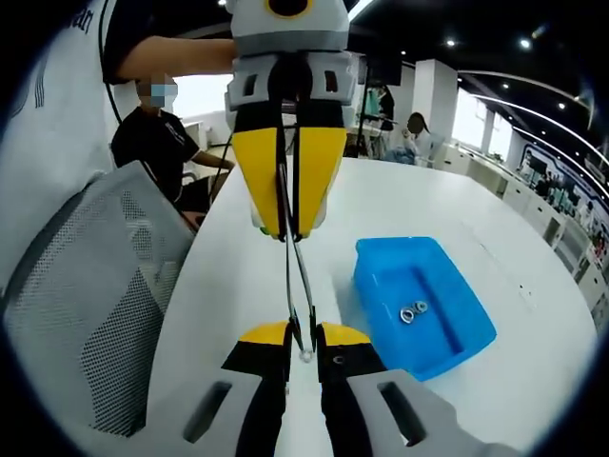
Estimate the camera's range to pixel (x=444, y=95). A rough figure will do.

Approximately 263 cm.

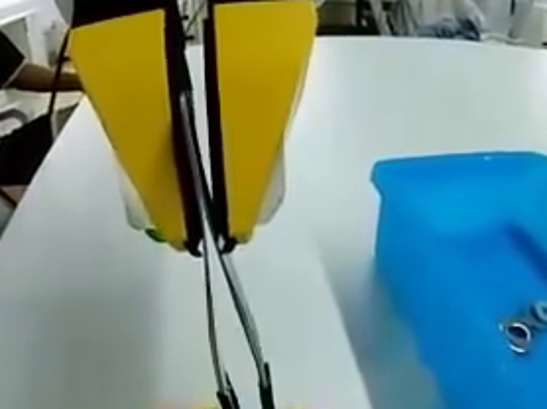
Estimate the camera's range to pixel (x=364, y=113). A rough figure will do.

Approximately 40 cm.

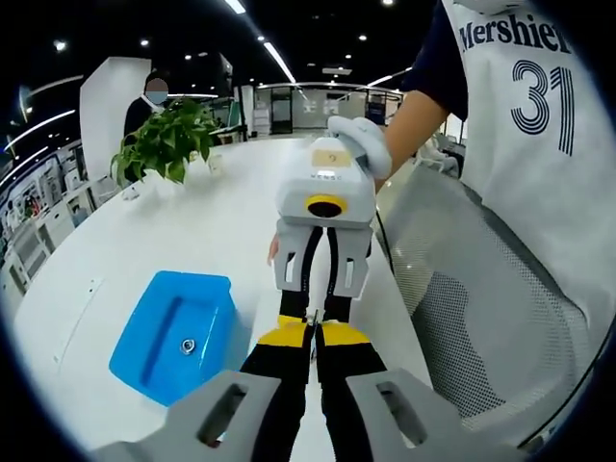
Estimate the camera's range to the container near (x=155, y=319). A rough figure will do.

Approximately 19 cm.

